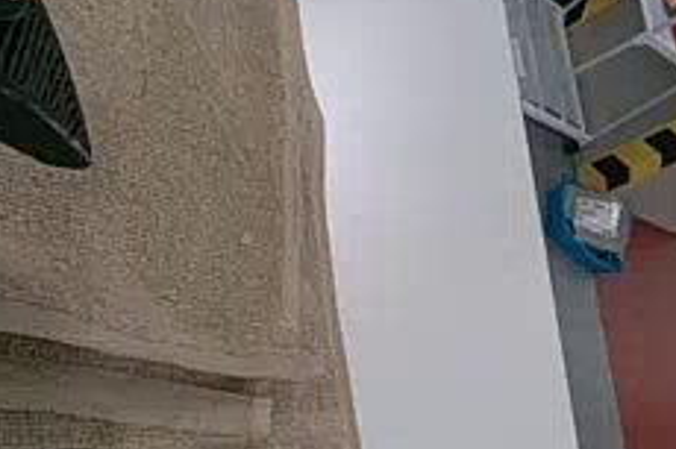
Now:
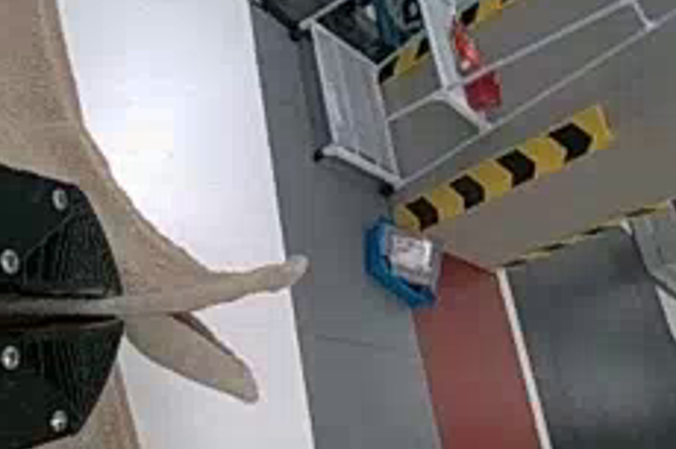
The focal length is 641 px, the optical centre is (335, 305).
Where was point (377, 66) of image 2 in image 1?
[563, 9]
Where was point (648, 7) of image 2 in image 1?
out of view
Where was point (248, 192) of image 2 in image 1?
[507, 170]
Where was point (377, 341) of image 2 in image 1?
[556, 312]
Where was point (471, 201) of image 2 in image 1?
[671, 157]
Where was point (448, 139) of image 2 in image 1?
[647, 88]
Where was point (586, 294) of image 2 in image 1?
out of view
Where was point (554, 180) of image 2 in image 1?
out of view
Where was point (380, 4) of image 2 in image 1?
out of view
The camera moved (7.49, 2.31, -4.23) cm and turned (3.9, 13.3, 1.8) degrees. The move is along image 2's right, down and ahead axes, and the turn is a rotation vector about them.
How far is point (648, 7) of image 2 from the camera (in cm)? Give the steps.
In image 1: out of view, so can't triangulate
Depth: about 191.1 cm
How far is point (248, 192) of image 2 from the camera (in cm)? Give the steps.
In image 1: (507, 170)
Lens distortion: small
With the camera's turn undone = (507, 170) rotated by (-3.9, -13.3, -1.8) degrees = (350, 216)
Disparity in x = 350 - 248 = 102 px
Pixels from centre = 350 - 335 = 15 px
Depth = (focal length * move right - pixels from centre * move ahead) / disparity = (641 * 7.49 - 15 * (-4.23)) / 102 = (4801.09 - (-63.45)) / 102 = 4864.54 / 102 = 47.7 cm
